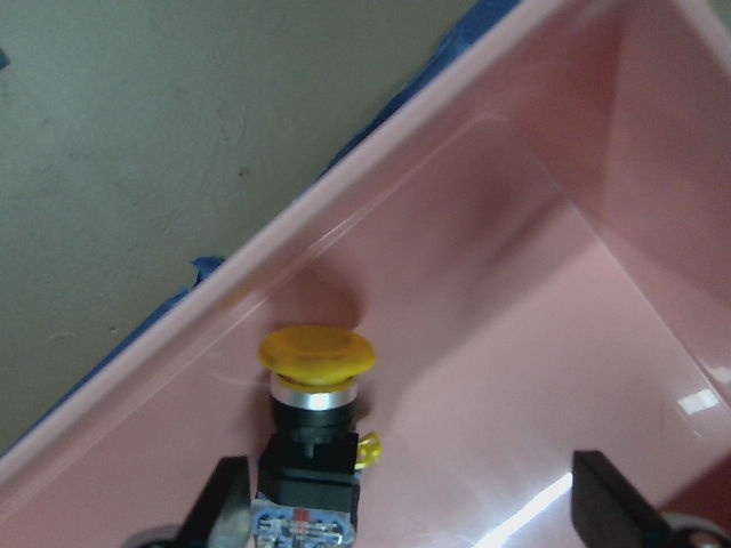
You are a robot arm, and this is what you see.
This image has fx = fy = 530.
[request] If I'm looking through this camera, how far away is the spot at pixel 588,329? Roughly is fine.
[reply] The depth is 19cm.
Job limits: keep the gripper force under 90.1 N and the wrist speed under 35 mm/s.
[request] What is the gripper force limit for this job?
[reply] The gripper force must stay under 90.1 N.
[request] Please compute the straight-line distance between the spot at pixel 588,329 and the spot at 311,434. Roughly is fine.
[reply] 10cm or so.
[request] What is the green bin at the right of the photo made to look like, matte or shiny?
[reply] The bin is pink, not green; it looks shiny
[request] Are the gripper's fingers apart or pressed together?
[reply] Apart
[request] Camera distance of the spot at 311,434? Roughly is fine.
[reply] The camera is 17cm from the spot at 311,434.
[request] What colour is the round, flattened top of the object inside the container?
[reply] The round top is yellow.
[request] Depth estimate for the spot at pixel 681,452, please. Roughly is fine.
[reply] About 20cm.
